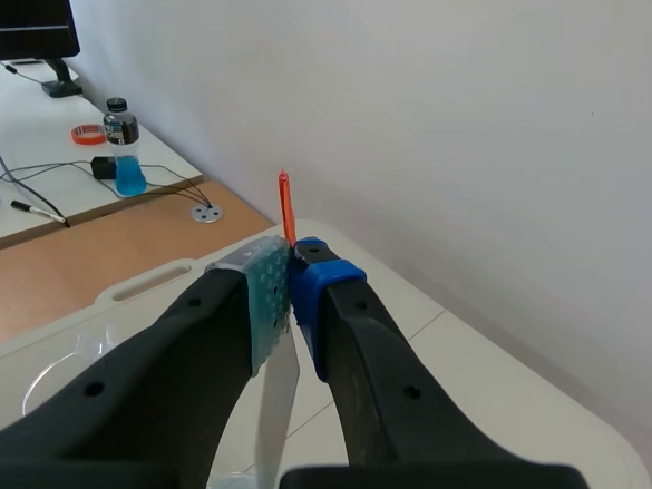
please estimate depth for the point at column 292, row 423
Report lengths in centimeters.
That's 43.9 cm.
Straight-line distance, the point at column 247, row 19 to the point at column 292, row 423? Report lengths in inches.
The distance is about 29.5 in.
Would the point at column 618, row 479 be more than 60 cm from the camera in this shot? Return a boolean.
false
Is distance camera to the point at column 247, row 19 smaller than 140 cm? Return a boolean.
true
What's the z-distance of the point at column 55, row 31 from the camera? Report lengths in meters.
Maybe 1.189 m.
